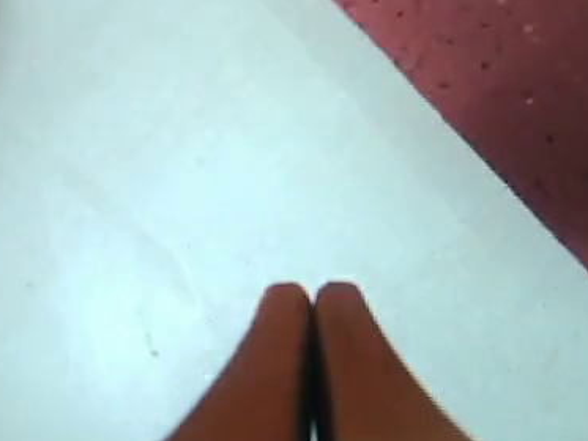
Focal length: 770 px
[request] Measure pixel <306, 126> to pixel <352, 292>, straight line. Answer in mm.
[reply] Approx. 100 millimeters.
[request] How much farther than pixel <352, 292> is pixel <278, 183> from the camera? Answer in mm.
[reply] Approx. 99 millimeters.
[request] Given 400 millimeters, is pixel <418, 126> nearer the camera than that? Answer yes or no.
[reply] Yes.
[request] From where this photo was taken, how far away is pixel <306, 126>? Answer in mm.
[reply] Approx. 207 millimeters.
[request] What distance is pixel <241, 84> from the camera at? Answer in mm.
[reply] Approx. 209 millimeters.
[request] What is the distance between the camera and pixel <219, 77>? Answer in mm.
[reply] Approx. 210 millimeters.
